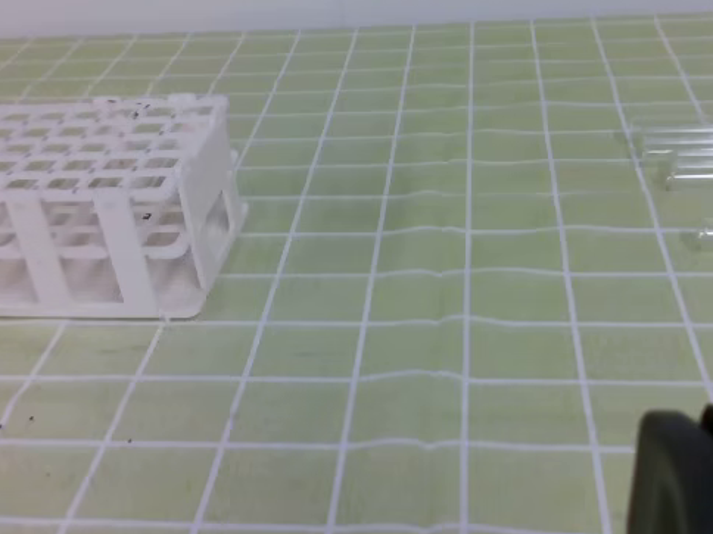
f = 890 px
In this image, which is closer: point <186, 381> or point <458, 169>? Point <186, 381>
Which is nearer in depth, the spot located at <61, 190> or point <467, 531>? Point <467, 531>
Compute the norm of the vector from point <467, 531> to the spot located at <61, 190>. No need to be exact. 22 cm
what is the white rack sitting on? the green tabletop with grid lines
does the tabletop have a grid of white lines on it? yes, it does
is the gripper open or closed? can't tell, only a dark part at the bottom right edge is visible
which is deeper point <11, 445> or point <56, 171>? Point <56, 171>
